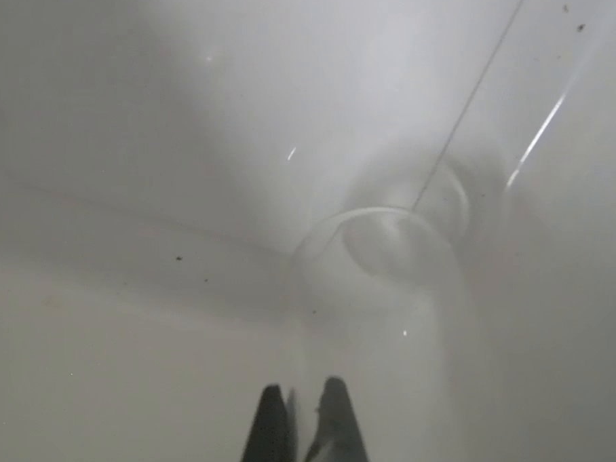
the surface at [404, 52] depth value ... 4.5 inches
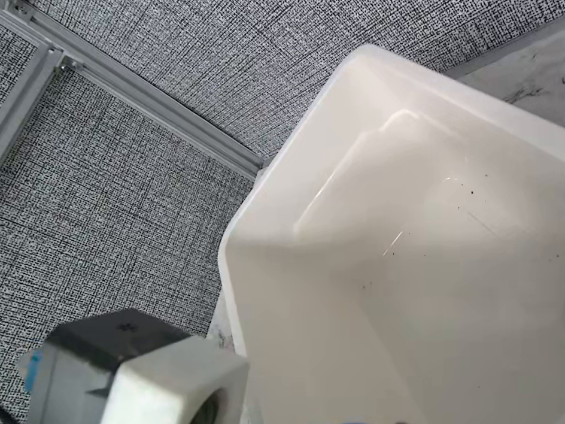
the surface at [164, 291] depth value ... 31.3 inches
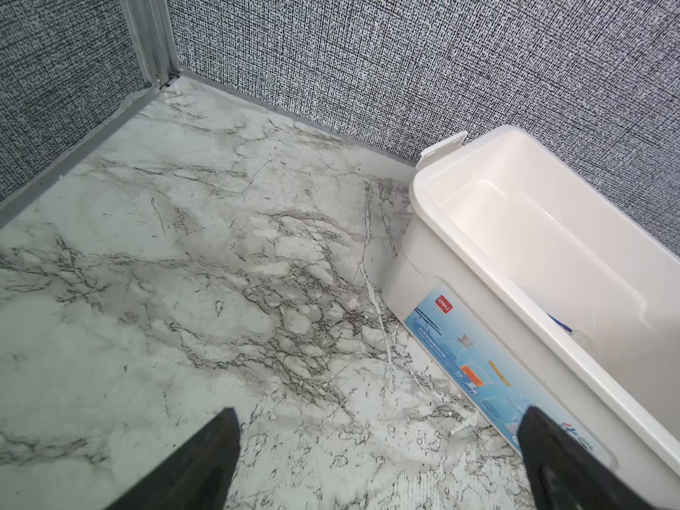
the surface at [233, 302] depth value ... 12.8 inches
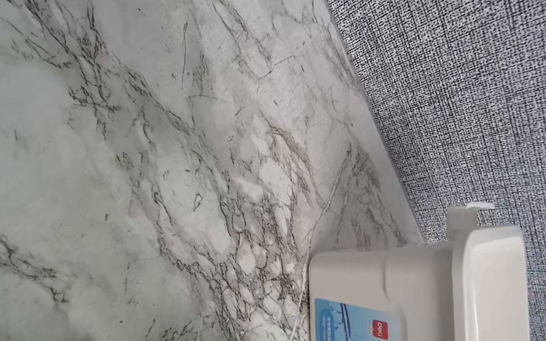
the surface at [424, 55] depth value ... 20.9 inches
